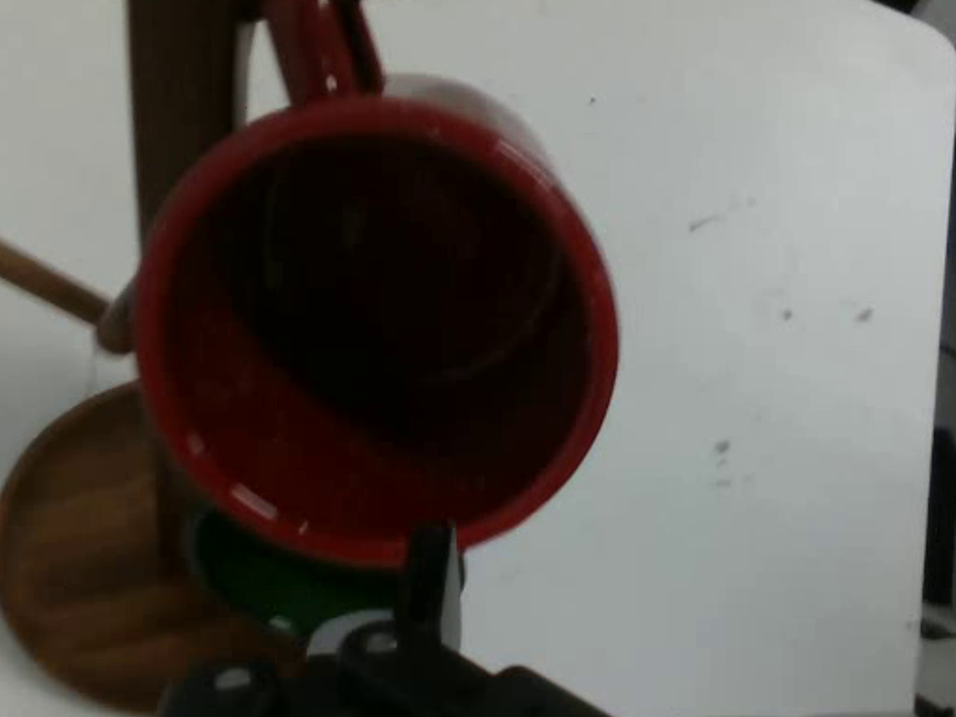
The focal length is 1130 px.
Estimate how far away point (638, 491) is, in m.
0.514
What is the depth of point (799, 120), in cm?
68.7
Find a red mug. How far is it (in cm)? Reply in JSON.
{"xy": [376, 313], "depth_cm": 31.6}
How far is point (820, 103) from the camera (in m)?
0.701
